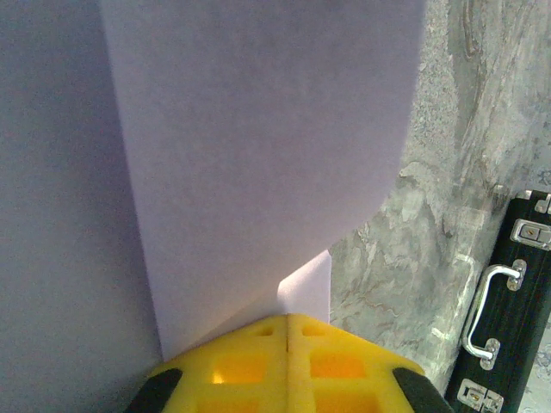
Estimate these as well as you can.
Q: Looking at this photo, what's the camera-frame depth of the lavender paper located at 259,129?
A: 6.9 centimetres.
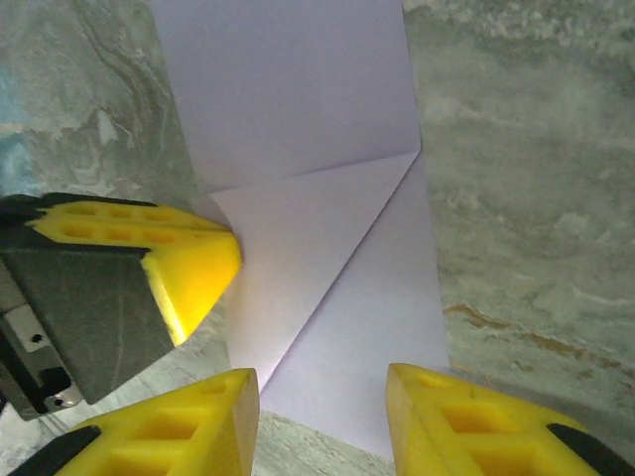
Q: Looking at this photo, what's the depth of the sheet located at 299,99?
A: 11.5 centimetres.
